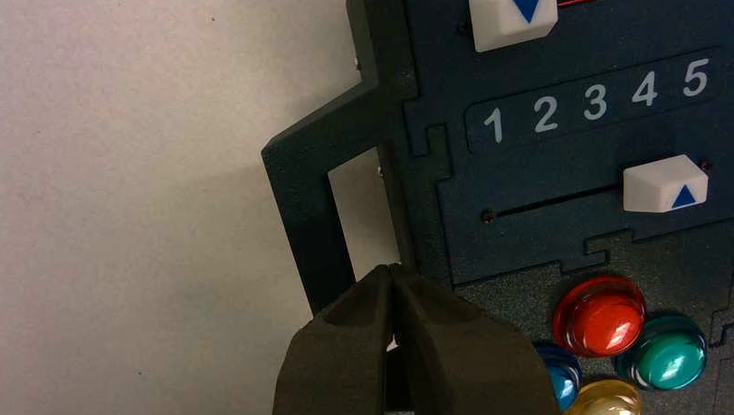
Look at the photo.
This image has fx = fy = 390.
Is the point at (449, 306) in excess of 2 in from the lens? Yes.
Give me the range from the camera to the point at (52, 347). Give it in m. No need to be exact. Somewhere near 0.23 m.
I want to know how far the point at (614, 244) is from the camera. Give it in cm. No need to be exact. Around 13 cm.
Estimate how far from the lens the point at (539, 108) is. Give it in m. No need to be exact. Depth: 0.11 m.
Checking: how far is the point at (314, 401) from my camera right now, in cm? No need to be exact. Looks like 7 cm.
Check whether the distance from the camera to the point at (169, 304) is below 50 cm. Yes.
